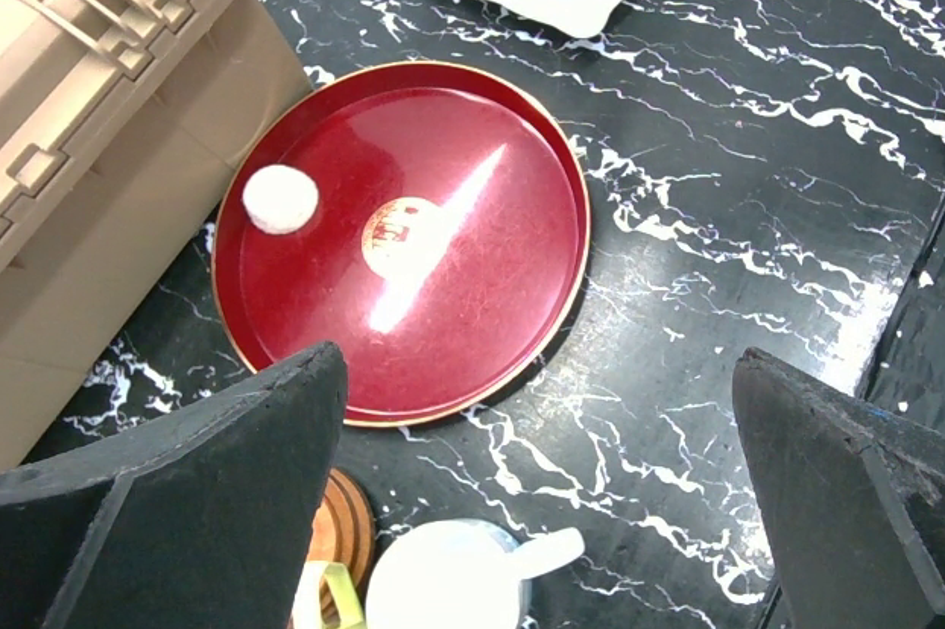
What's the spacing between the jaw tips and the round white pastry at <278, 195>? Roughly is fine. It's 444 millimetres.
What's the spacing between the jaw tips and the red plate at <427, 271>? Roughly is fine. It's 383 millimetres.
